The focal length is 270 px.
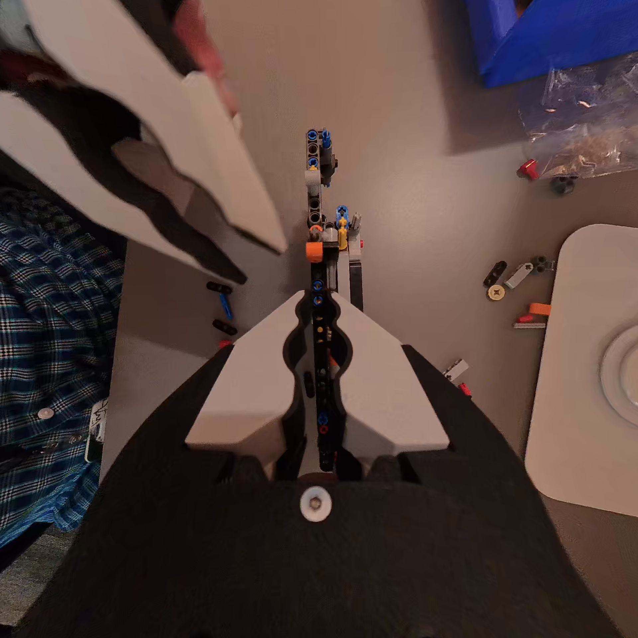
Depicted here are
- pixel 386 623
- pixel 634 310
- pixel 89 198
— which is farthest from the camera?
pixel 634 310

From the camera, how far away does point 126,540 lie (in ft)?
0.15

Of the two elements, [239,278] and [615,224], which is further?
[615,224]

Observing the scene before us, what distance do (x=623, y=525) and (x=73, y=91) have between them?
17.18 inches

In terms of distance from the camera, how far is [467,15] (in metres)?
0.23

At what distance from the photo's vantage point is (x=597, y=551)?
0.714ft

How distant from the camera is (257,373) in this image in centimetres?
8.3

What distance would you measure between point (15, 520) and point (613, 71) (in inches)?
24.52

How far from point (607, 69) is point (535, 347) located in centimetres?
23.5

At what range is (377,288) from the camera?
0.24 m

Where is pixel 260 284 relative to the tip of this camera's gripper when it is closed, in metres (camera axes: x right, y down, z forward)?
(-0.055, -0.016, 0.093)

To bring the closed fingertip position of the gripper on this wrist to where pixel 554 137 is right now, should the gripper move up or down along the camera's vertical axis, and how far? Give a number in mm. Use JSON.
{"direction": "up", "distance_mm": 134}

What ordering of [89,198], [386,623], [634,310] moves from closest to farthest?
[386,623], [89,198], [634,310]

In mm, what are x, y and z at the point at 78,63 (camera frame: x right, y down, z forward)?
(-69, -73, 77)

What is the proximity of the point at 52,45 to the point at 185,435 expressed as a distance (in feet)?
0.37

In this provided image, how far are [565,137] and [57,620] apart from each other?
0.35 meters

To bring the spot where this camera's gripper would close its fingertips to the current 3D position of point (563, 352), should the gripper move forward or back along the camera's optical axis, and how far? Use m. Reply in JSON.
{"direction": "forward", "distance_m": 0.067}

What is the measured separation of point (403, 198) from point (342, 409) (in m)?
0.22

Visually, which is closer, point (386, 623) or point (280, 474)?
point (386, 623)

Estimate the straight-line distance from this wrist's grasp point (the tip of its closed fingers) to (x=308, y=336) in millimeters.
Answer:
92

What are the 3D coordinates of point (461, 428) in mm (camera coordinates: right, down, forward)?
(36, 28, 67)

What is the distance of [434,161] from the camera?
233 millimetres

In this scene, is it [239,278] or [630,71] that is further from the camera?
[630,71]

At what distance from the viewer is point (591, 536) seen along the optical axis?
8.59 inches

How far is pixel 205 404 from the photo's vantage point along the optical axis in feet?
0.24

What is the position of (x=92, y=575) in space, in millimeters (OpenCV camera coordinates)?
(-37, 42, 43)

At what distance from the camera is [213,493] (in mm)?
51
